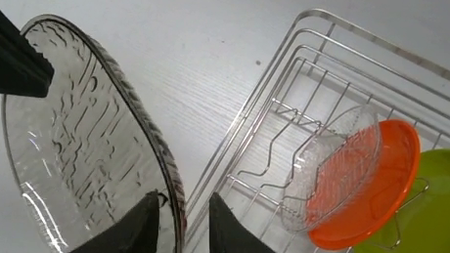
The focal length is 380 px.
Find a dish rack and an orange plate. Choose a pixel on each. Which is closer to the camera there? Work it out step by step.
Dish rack: pixel (331, 66), depth ≈ 48.7 cm
Orange plate: pixel (382, 193), depth ≈ 34.1 cm
Depths: 34.1 < 48.7
Answer: orange plate
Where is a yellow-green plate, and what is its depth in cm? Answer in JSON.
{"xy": [439, 223], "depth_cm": 34.6}
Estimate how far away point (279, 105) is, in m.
0.488
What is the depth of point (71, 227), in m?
0.237
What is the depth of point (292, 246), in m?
0.460
